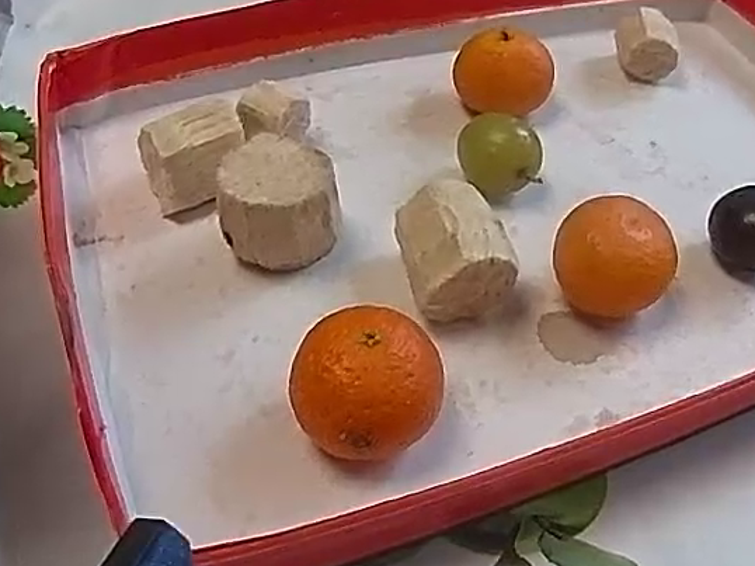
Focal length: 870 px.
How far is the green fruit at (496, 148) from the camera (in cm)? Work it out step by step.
True size ≈ 2.7 cm
Edge pixels: (477, 117), (521, 188)
Size in the image = sqrt((521 - 477)^2 + (188 - 117)^2) = 84 px
Depth = focal length * true size / size in the image = 870 * 2.7 / 84 = 28.0 cm
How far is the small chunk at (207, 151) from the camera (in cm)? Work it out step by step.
True size ≈ 3.1 cm
Edge pixels: (146, 173), (242, 139)
Size in the image = sqrt((242 - 146)^2 + (173 - 139)^2) = 102 px
Depth = focal length * true size / size in the image = 870 * 3.1 / 102 = 26.4 cm
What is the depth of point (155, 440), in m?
0.202
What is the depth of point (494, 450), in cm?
21.1
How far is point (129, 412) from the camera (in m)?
0.207
